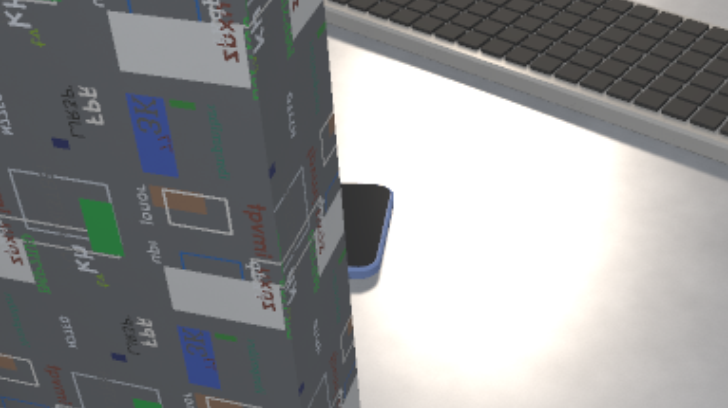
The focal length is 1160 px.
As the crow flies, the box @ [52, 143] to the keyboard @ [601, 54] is 475 mm.
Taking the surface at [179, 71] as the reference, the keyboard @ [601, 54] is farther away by 428 mm.
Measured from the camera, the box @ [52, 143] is 364 mm away.
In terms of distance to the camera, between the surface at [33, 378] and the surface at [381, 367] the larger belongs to the surface at [381, 367].
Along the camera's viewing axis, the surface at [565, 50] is 764 mm out.
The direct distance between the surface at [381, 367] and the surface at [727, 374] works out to 167 mm.
